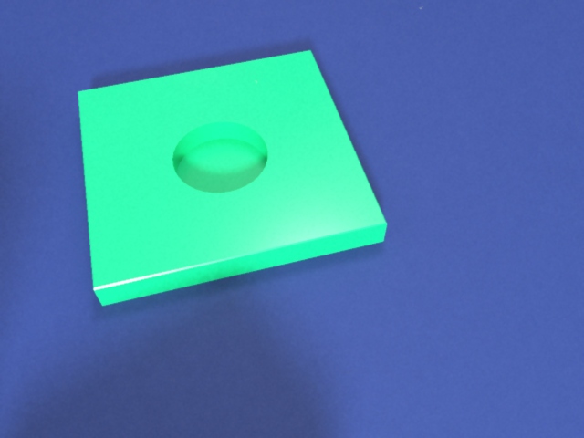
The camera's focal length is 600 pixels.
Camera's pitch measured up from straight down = 36 degrees
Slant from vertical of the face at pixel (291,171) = 90 degrees
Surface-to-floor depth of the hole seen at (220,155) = 1cm
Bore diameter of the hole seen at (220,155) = 4cm
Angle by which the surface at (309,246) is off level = 90 degrees
